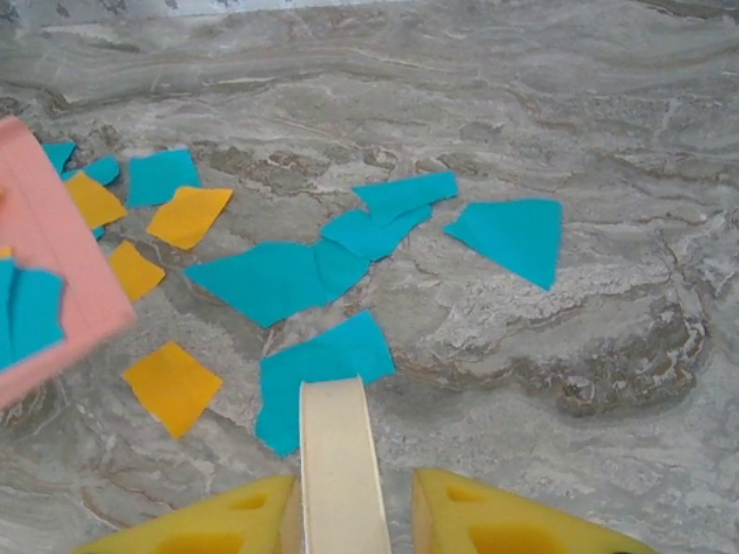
Depth of the point at [230, 345] from the viewer (centimeters)? Leave out the unit. -> 33.1
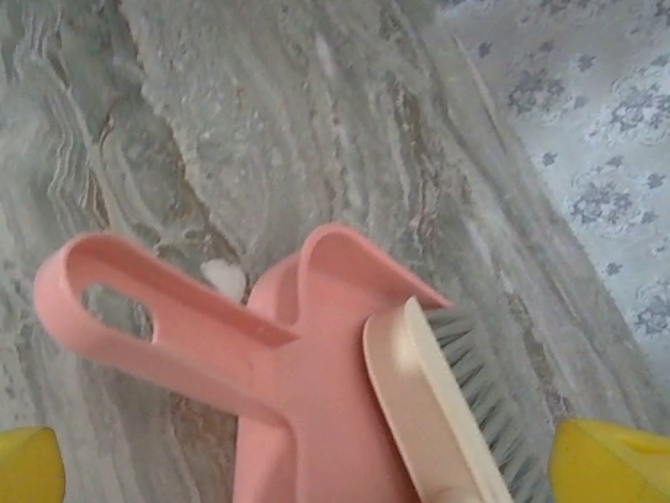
Depth of the point at [29, 207] from the viewer (centimeters)? Leave out the unit. -> 16.0
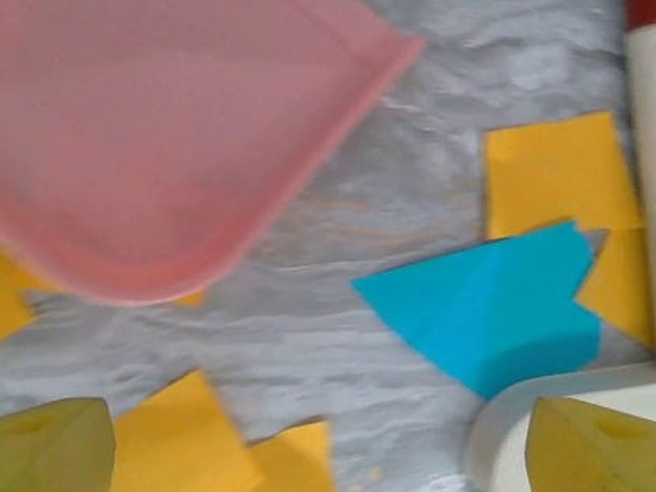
Depth of the point at [266, 14] from the viewer (centimeters)? Leave out the unit. -> 19.2
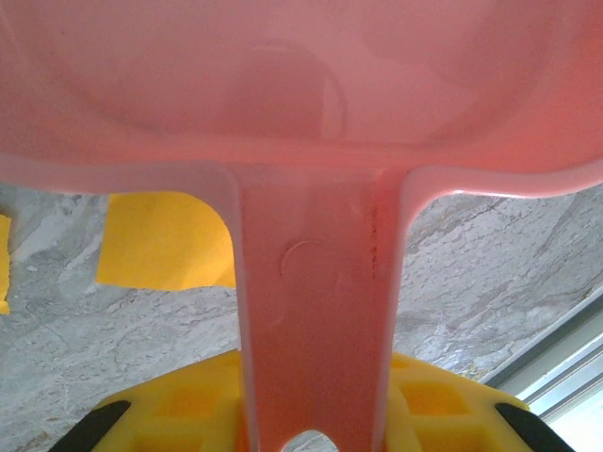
Depth of the point at [117, 78] from the viewer (centimeters)? Leave out the unit. -> 8.6
